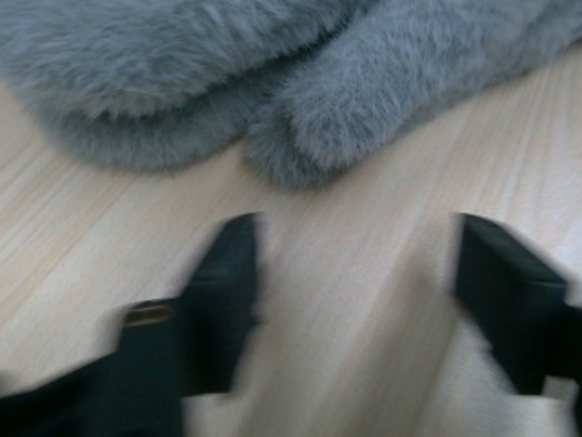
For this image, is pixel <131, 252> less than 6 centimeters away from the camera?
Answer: no
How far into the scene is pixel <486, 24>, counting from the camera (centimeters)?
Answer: ~11 centimeters
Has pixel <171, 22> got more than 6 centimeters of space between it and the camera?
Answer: yes
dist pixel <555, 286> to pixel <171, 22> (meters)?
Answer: ~0.10 meters
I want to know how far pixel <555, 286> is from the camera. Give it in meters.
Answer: ~0.06 meters
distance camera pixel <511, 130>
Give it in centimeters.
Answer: ~13 centimeters
